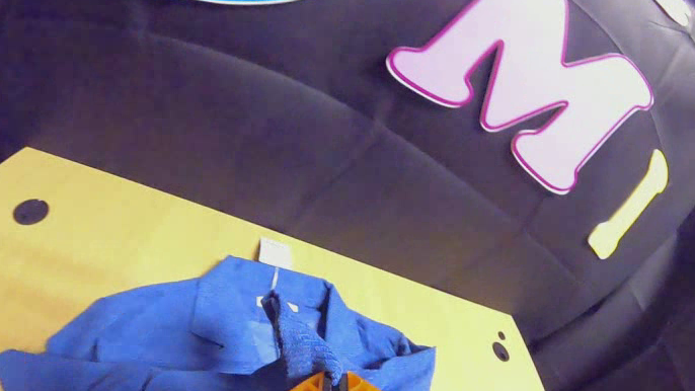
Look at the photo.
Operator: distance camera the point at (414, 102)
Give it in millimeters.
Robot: About 378 mm.
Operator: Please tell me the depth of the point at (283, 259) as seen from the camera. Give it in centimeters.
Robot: About 46.8 cm.
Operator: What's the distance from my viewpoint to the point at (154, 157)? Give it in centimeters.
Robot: About 37.9 cm.
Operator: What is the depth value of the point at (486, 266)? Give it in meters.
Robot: About 0.563 m.
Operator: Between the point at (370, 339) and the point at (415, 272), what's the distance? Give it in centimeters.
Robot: About 22.5 cm.
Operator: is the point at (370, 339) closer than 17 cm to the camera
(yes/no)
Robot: No.
